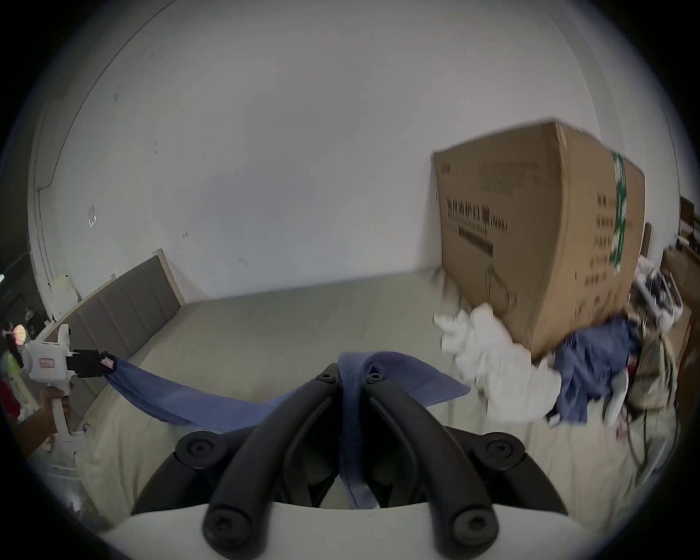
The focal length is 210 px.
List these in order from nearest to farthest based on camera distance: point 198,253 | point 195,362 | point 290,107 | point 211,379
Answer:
point 211,379 < point 195,362 < point 290,107 < point 198,253

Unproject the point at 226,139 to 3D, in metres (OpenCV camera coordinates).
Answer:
(-0.519, -0.596, 0.643)

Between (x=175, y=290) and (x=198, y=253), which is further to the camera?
(x=175, y=290)

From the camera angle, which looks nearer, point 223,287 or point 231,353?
point 231,353

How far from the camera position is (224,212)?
31.15 inches

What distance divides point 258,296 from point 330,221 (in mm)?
436

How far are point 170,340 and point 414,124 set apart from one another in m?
1.27

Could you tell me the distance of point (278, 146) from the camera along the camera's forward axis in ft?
2.19

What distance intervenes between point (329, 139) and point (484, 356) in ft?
2.67

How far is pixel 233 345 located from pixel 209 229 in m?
0.61

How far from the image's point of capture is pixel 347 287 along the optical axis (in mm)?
761

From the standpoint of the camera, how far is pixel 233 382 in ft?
1.34

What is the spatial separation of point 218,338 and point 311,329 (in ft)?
1.10

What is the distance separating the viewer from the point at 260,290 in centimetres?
96.3

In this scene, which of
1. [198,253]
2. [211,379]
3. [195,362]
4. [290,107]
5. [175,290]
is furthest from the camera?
[175,290]

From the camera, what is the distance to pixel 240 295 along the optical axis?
89.1 centimetres

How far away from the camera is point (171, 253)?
894 mm

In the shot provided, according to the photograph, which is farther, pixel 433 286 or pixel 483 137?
pixel 433 286

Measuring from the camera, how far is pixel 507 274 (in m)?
0.34

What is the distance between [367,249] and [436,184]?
379 millimetres

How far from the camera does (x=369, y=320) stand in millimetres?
557

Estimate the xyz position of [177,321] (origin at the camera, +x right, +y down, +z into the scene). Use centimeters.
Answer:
(-82.7, 19.4, 75.7)

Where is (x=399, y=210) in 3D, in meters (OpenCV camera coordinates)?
(0.194, -0.276, 0.766)
